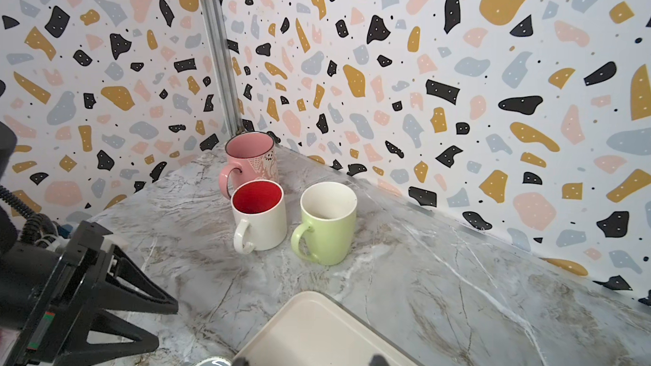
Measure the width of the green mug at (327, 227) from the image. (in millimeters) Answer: 79
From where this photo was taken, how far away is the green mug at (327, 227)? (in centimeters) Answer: 43.4
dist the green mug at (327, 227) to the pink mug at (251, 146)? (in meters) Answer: 0.232
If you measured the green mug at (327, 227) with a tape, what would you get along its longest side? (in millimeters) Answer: 119
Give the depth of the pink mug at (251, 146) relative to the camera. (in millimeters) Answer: 582
